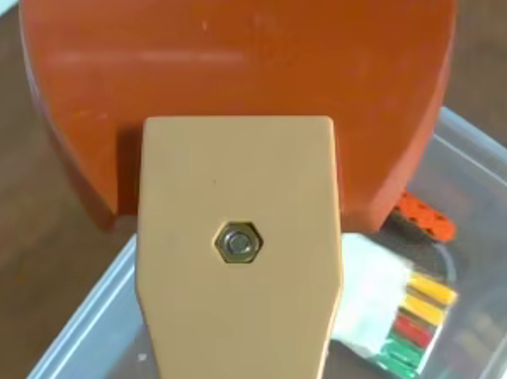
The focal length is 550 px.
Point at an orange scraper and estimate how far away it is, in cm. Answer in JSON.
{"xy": [237, 73], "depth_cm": 8.5}
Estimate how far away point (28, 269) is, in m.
0.372
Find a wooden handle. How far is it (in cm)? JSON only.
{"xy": [237, 170], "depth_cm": 7.9}
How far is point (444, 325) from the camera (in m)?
0.364
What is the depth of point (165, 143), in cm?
8.0
